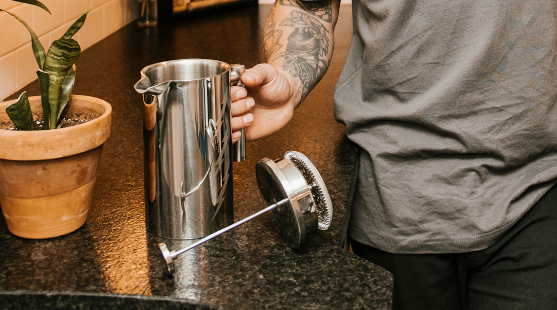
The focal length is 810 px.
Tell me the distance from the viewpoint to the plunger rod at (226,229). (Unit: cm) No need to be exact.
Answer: 82
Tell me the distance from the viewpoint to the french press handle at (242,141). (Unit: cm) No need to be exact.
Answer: 96
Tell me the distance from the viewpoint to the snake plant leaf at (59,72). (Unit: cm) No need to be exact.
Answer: 84
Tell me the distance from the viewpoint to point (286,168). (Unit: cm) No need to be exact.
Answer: 84
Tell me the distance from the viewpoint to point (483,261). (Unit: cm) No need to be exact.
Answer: 105
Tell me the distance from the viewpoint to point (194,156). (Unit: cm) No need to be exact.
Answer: 83
